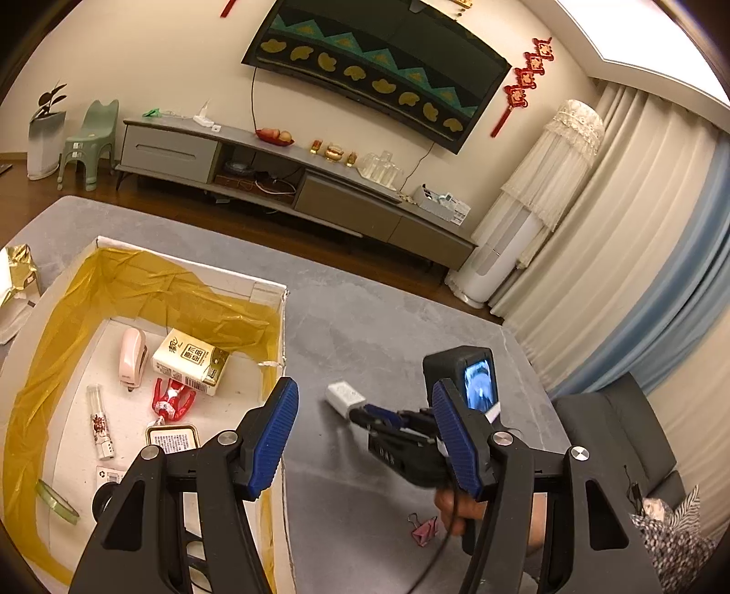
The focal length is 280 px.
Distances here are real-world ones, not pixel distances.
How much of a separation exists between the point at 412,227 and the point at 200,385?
1510 mm

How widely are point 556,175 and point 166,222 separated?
6.482 feet

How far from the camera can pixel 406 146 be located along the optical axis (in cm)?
157.2

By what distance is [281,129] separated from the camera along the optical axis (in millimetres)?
1360

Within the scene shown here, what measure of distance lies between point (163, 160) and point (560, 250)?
251.5cm

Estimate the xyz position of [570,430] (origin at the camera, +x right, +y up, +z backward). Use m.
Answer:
(0.762, -0.447, -0.760)

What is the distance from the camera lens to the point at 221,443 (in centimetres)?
7.1

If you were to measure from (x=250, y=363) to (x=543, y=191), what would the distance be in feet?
6.16

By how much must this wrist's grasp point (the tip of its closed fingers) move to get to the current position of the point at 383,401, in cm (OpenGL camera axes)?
(2.7, -9.3, -24.7)

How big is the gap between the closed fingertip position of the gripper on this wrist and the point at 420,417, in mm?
184

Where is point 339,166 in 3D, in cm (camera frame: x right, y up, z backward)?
(-15.0, 83.8, -149.1)

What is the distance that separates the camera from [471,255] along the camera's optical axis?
6.041 feet

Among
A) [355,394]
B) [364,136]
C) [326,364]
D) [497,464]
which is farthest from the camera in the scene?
[364,136]

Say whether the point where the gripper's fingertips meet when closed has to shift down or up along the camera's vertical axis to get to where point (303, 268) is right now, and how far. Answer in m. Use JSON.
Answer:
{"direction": "up", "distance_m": 0.113}

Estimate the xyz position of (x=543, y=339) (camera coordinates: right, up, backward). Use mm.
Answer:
(1228, -205, -1639)

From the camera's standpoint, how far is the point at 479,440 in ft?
0.25

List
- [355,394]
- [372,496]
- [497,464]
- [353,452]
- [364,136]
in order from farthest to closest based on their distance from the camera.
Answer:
[364,136], [355,394], [353,452], [372,496], [497,464]

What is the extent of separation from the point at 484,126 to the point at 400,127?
24.25 inches

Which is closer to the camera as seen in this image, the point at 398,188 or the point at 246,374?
the point at 246,374

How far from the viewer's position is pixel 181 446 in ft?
0.56

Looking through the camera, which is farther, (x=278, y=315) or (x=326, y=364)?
(x=326, y=364)

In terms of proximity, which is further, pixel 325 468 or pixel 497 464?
pixel 325 468

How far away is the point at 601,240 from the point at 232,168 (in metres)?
2.30

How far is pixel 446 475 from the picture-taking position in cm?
17.8

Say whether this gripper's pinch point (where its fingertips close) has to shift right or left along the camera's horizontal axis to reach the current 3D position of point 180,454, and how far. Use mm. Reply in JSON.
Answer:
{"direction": "left", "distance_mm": 60}

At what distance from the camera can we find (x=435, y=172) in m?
1.72

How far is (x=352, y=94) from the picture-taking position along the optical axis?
1216 mm
